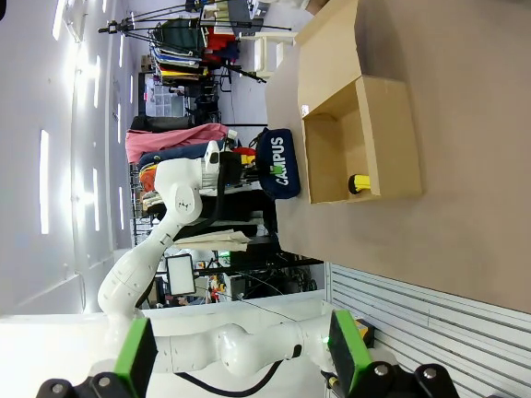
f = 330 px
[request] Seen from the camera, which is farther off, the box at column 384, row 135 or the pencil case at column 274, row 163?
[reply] pencil case
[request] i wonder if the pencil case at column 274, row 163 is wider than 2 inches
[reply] yes
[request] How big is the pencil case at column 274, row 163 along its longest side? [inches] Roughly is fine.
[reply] 8
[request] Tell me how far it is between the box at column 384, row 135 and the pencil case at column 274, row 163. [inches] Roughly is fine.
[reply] 19
